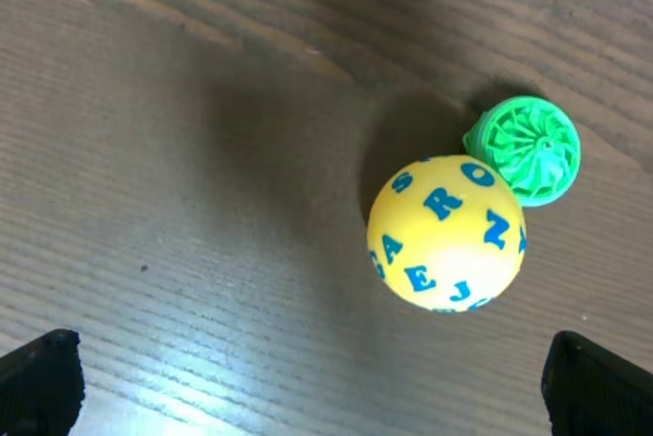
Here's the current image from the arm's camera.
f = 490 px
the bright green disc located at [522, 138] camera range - 21.9 cm.
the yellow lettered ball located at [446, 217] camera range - 18.1 cm.
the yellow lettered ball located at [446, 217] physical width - 6.2 cm.
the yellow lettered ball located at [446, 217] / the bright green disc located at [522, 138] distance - 6.9 cm.
